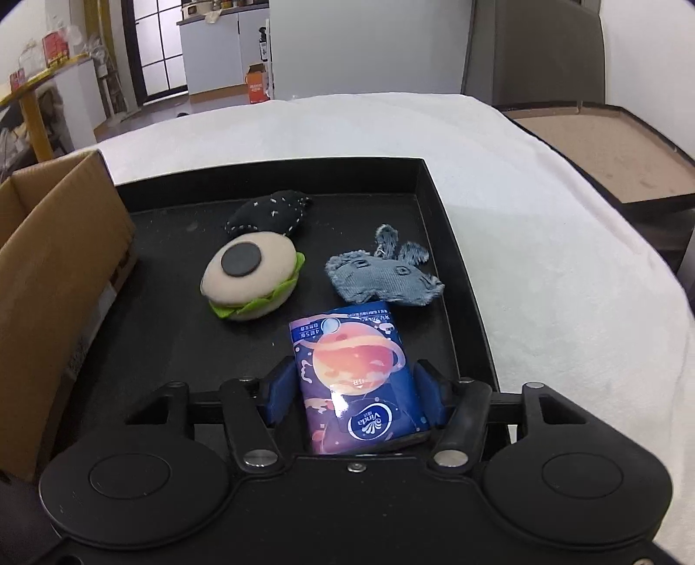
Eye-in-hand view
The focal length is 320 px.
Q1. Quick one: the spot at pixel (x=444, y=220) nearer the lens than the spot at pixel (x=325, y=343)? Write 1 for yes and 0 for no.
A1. 0

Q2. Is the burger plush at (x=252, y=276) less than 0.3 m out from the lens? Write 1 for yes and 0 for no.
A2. 1

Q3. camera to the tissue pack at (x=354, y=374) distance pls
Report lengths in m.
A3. 0.119 m.

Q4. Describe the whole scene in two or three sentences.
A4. A black gripper reaches over a black tray on a table with a white cover, with a blue and pink packet between its jaws. Further back in the tray are a burger-shaped soft toy, a blue denim toy and a dark fabric item with light stitches. An open cardboard box stands on the left, and a room with a pale cabinet and a gridded window or door is visible behind.

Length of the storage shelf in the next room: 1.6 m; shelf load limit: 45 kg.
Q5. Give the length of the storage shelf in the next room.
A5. 1.6 m

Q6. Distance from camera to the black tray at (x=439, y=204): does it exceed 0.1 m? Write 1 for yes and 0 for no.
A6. 1

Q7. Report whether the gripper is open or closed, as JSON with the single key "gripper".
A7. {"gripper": "open"}

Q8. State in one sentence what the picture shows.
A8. A robot gripper is positioned around a colourful packet in a black tray that also holds a few small fabric toys.

